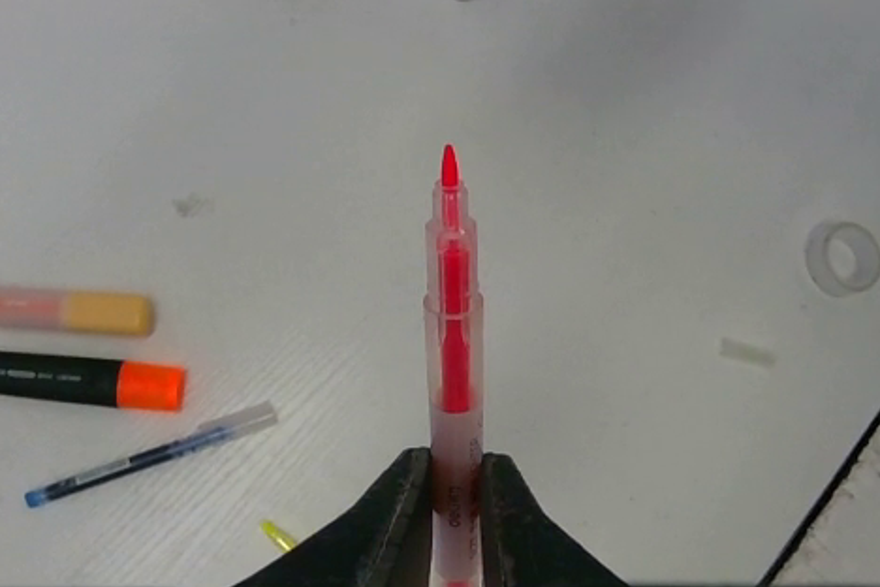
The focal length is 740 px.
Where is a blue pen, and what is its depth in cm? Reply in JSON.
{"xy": [239, 424], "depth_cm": 43.5}
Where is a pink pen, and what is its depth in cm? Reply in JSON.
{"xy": [452, 286], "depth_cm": 11.8}
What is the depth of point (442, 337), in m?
0.122
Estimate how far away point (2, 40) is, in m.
0.433
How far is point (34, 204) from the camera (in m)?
0.426
